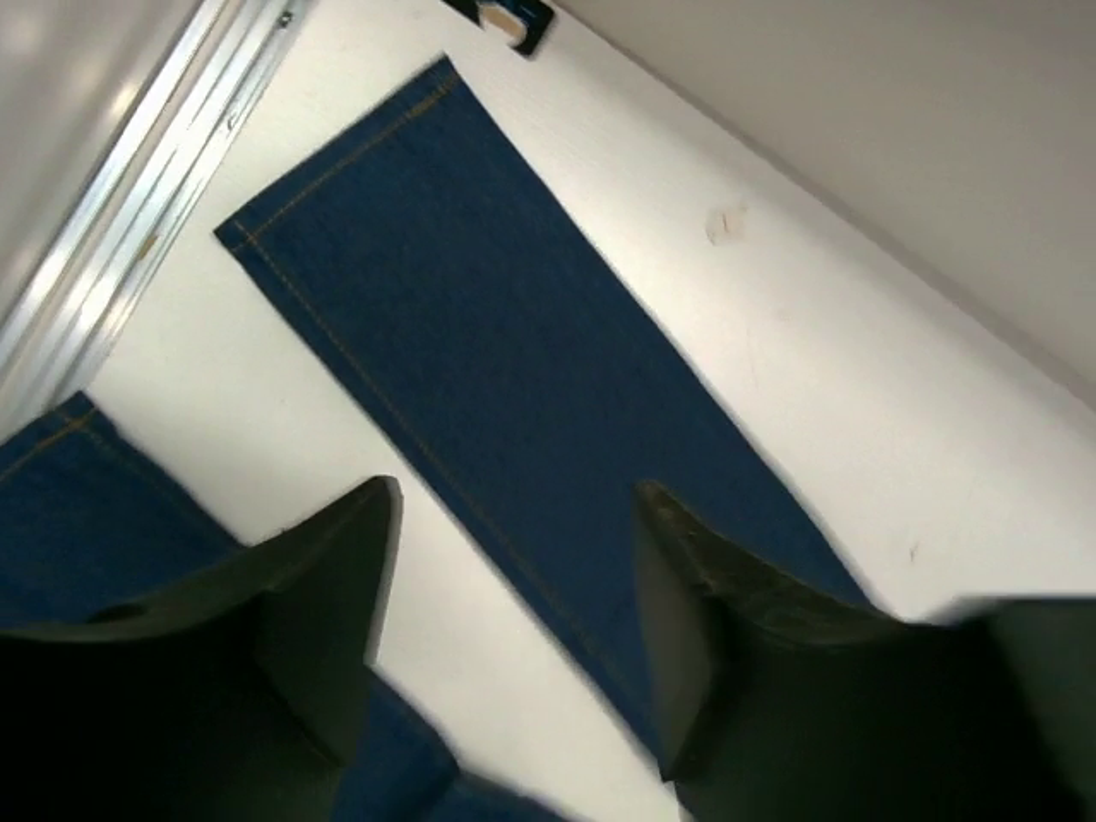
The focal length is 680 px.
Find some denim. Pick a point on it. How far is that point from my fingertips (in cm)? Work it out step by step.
Where the fingertips would meet: pixel (510, 493), depth: about 14.9 cm
Denim: pixel (413, 249), depth: about 38.0 cm
Ahead = object depth - fingertip depth = 38.0 - 14.9 = 23.1 cm
Right of the fingertips: about -6.3 cm
Down from the fingertips: about -11.2 cm
Total distance = sqrt(ahead^2 + right^2 + down^2) = sqrt(23.1^2 + (-6.3)^2 + (-11.2)^2) = 26.4 cm
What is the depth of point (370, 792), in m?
0.391
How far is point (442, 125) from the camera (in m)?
0.380
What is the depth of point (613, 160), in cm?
40.4
